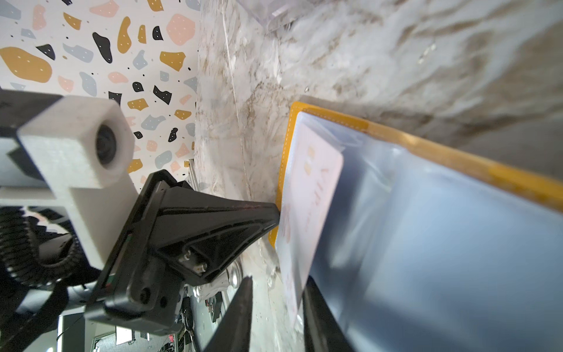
Q1. Compared with the spot at (x=370, y=271), is the spot at (x=274, y=234) closer to the camera? Answer yes or no.
A1. no

Q2. So how far is the spot at (x=370, y=271) from the spot at (x=171, y=224)? Answer in a sentence.
A2. distance from the spot at (x=370, y=271) to the spot at (x=171, y=224) is roughly 0.115 m

Q3. Work out how far the spot at (x=127, y=302) is from the camera's viewpoint. Answer in a sentence.
A3. The spot at (x=127, y=302) lies at roughly 0.099 m from the camera.

Q4. How far is the spot at (x=69, y=332) from where the picture was taken? Answer in a sentence.
A4. The range from the camera to the spot at (x=69, y=332) is 0.651 m.

